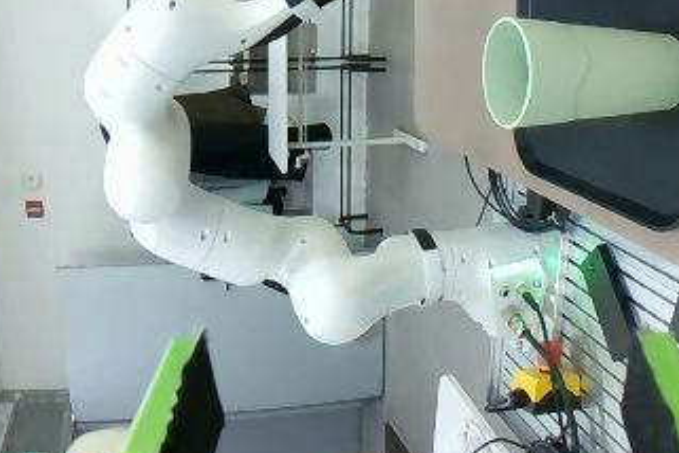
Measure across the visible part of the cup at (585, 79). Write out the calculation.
Actual size ~ 7.2 cm
Endpoints: (585, 26), (585, 117)
Size in pixels = 117 - 26 = 91 px
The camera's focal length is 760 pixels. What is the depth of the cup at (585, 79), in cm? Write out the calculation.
Depth = focal length * actual size / size in pixels = 760 * 7.2 / 91 = 60.1 cm
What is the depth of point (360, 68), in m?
4.334
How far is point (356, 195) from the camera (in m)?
4.542
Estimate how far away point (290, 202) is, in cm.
445.5
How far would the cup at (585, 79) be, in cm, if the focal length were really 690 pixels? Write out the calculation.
Depth = focal length * actual size / size in pixels = 690 * 7.2 / 91 = 54.6 cm
